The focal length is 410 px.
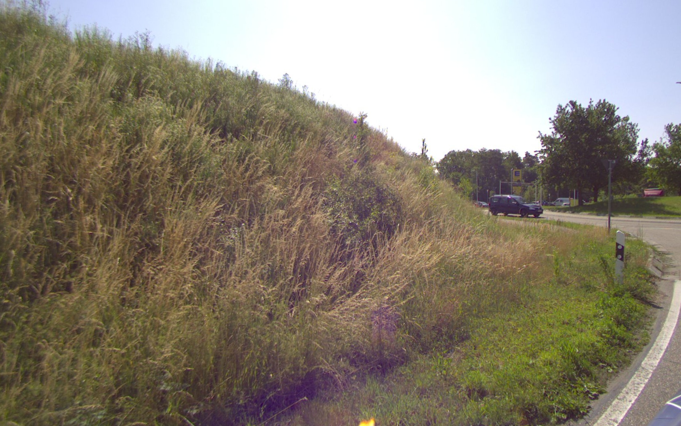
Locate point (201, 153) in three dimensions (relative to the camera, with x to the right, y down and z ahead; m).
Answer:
(-2.27, -0.93, 6.69)

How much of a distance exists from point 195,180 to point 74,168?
57.3 inches

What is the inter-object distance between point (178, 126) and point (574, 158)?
3916cm

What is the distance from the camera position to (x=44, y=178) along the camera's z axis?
5.04 m

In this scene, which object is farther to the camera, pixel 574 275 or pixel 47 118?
pixel 574 275

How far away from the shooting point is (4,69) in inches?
235

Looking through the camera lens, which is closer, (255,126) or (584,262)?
(255,126)

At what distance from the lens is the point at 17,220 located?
4455 millimetres

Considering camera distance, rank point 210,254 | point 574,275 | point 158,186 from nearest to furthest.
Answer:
point 210,254 < point 158,186 < point 574,275

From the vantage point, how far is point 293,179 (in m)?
7.38

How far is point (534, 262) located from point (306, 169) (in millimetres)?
5204

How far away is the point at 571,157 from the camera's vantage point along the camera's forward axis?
120 feet

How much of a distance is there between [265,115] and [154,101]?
8.79 feet

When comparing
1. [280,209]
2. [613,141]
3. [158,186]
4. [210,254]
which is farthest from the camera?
[613,141]

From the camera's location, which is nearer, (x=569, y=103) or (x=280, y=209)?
(x=280, y=209)

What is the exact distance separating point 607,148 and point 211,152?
38597 millimetres

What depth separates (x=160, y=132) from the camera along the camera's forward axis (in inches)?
268

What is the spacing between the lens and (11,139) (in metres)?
5.41

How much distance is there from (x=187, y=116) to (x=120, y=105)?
115 cm

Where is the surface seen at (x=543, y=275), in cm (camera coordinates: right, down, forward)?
(423, 125, 837)

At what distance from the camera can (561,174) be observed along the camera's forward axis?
37049 mm

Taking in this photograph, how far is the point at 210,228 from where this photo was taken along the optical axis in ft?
17.7

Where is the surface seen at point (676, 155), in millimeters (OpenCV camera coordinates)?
(36107, -5887, 42376)
